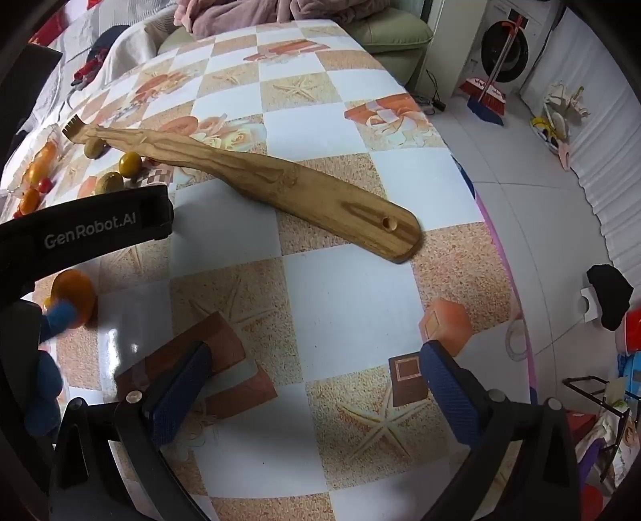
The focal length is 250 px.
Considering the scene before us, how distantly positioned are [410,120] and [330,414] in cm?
20.8

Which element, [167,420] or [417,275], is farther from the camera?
[417,275]

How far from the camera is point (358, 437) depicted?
9.8 centimetres

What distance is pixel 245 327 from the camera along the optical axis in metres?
0.12

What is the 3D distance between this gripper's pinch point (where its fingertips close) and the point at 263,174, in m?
0.10

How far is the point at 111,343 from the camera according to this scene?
0.362 ft

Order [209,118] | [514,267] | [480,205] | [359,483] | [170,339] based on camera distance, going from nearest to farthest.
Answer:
[359,483], [170,339], [480,205], [209,118], [514,267]

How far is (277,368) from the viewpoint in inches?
4.32

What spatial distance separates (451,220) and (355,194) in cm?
6.2

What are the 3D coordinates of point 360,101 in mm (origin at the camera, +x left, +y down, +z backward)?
(-38, -143, -166)

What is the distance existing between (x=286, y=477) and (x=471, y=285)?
5.61 inches

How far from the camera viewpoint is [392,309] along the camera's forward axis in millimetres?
117

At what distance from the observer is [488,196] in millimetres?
856

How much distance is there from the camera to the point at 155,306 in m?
0.12

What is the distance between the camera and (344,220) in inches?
4.77

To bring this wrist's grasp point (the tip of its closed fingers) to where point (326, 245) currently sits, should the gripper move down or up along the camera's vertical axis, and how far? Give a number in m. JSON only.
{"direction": "up", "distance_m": 0.051}

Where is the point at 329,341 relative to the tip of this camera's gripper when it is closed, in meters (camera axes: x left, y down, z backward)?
(-0.006, -0.005, 0.016)

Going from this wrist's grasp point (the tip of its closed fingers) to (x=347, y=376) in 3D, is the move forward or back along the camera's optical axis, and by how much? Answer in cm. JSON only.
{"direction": "back", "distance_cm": 2.1}

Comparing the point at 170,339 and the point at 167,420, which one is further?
the point at 170,339

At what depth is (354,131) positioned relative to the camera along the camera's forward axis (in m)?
0.15

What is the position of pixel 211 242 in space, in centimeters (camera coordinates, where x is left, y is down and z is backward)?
(5.8, -1.8, -13.0)

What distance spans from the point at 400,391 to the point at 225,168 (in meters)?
0.16

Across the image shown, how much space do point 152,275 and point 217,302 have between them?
1.90 inches

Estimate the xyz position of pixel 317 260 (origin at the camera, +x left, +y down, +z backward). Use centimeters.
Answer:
(-0.1, -0.7, -12.6)

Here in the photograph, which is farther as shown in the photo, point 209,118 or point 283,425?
point 209,118

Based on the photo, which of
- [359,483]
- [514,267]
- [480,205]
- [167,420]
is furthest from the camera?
[514,267]

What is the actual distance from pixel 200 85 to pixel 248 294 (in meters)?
0.24
